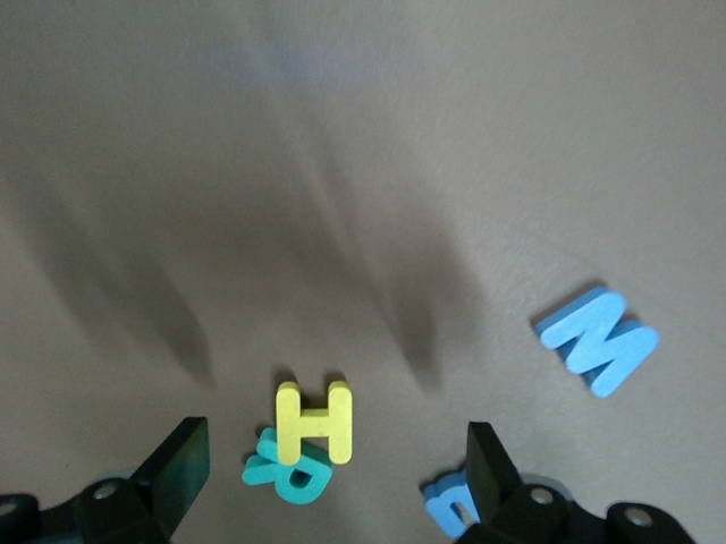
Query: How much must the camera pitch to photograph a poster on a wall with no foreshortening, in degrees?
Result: 74
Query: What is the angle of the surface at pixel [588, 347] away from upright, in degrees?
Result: 89
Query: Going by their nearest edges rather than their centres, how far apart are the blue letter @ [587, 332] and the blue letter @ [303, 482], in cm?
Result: 9.9
